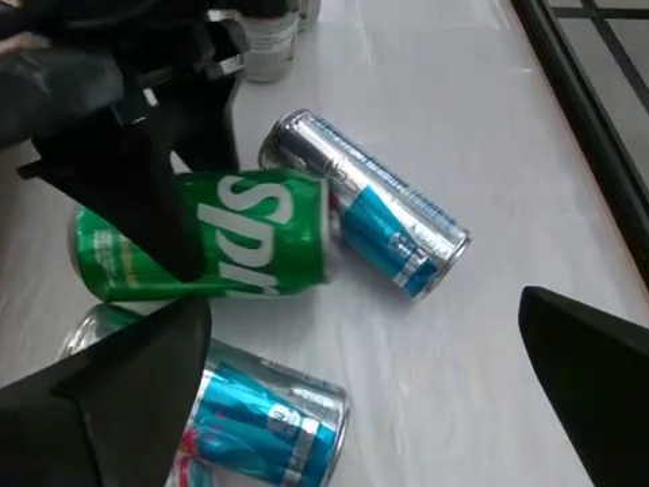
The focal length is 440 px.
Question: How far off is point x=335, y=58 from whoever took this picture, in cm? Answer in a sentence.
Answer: The distance from the camera to point x=335, y=58 is 37.9 centimeters.

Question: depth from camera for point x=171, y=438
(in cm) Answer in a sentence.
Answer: Seen from the camera, point x=171, y=438 lies at a depth of 8.5 centimeters.

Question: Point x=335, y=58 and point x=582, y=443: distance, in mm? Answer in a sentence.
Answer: From point x=335, y=58 to point x=582, y=443 it is 355 millimeters.

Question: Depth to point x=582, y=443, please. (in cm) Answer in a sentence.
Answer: In camera coordinates, point x=582, y=443 has a depth of 8.8 centimeters.

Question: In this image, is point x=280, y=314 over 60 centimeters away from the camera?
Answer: No

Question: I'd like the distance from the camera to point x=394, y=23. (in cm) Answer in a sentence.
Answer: Measured from the camera, point x=394, y=23 is 41.1 centimeters away.

